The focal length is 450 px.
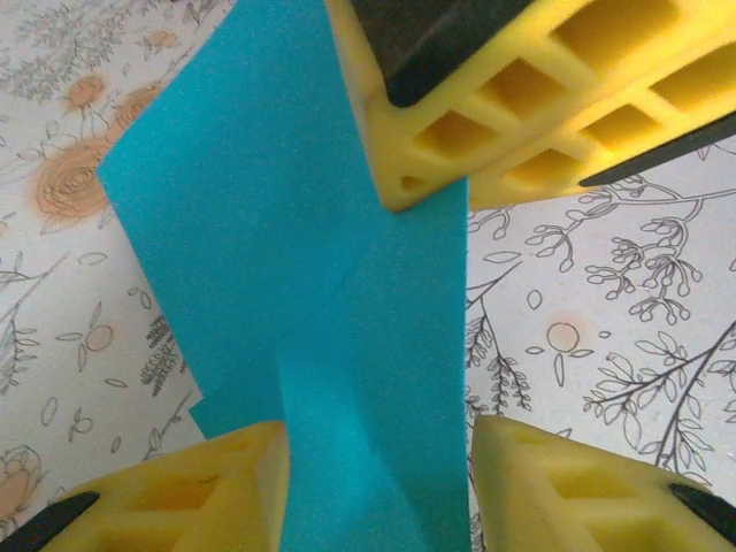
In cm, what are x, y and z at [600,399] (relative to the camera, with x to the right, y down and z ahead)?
(6.2, 3.4, 12.1)

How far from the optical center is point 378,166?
0.07 metres

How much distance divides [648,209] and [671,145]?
9.3cm

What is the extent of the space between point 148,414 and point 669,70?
0.15 meters

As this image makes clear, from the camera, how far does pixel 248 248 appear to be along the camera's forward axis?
14.0 centimetres

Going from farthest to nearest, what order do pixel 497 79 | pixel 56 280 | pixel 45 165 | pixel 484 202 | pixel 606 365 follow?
1. pixel 45 165
2. pixel 56 280
3. pixel 606 365
4. pixel 484 202
5. pixel 497 79

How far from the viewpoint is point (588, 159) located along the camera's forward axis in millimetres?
69

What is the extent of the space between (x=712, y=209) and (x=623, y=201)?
0.03 m

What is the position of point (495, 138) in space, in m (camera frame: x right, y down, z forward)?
(0.017, -0.019, 0.062)

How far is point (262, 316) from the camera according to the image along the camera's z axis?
0.14 m

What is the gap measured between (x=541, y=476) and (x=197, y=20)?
25.7 centimetres

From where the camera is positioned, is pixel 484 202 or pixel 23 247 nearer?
pixel 484 202

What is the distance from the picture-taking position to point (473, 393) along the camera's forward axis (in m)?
0.13

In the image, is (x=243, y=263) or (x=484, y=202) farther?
(x=243, y=263)

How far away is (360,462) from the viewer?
112mm

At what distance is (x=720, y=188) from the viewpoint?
14.7 cm

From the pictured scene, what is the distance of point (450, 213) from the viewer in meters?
0.08
